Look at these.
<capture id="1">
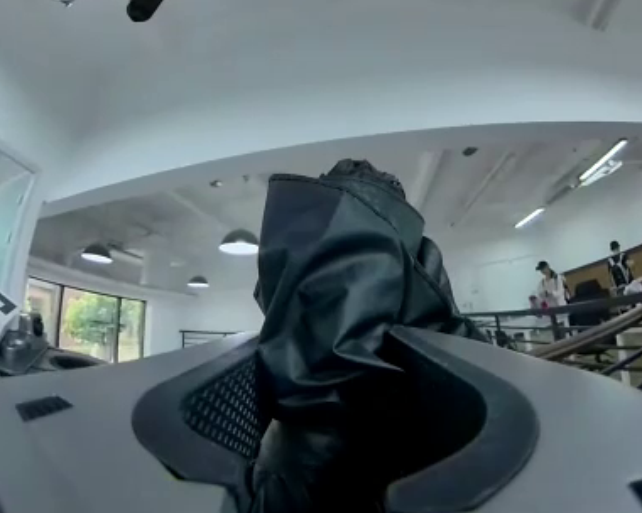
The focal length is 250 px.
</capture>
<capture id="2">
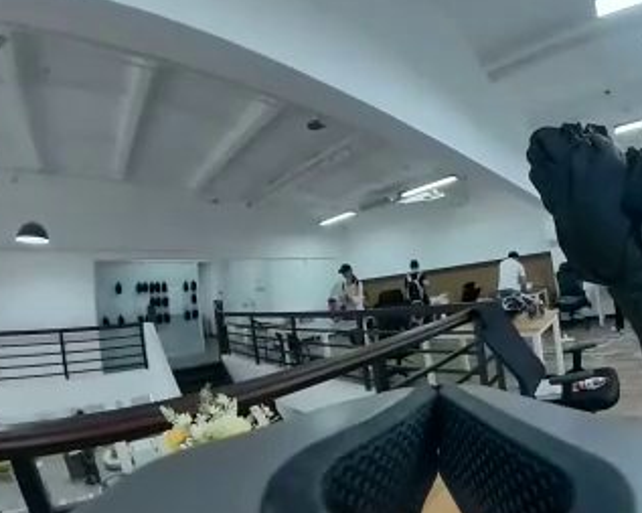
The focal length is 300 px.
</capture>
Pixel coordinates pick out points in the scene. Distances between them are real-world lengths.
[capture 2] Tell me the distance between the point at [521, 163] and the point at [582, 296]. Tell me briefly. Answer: roughly 9.3 feet
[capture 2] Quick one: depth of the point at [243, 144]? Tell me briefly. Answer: Estimated at 14.9 feet.
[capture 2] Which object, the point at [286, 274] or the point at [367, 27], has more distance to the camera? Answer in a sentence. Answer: It's the point at [286, 274].
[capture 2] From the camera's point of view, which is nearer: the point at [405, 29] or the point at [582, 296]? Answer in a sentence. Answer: The point at [405, 29] is nearer the lens.
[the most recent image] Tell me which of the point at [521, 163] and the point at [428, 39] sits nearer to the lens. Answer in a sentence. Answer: The point at [428, 39] is in front.
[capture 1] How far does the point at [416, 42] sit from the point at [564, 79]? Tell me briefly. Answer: 3.8 feet
